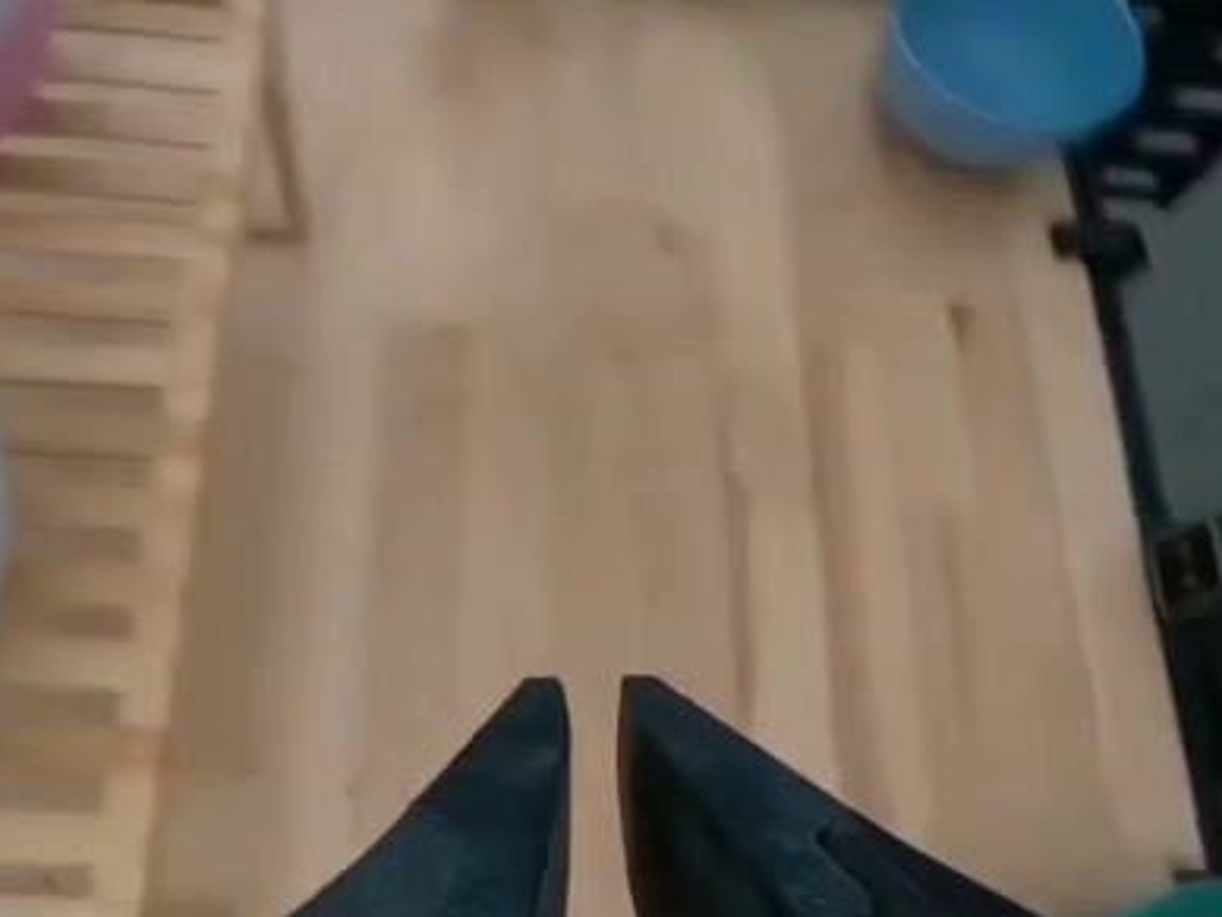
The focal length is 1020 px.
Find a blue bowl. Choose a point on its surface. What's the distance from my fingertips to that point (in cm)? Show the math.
Where the fingertips would meet: at (600, 718), depth ~ 11.0 cm
Blue bowl: at (1012, 70), depth ~ 63.9 cm
Ahead = object depth - fingertip depth = 63.9 - 11.0 = 52.9 cm
Right of the fingertips ~ 31.0 cm
Down from the fingertips ~ -31.5 cm
Straight-line distance = sqrt(ahead**2 + right**2 + down**2) = sqrt(52.9**2 + 31.0**2 + (-31.5)**2) = 68.9 cm
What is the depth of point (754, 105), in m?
0.643
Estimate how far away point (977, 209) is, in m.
0.628
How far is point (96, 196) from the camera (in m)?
0.384
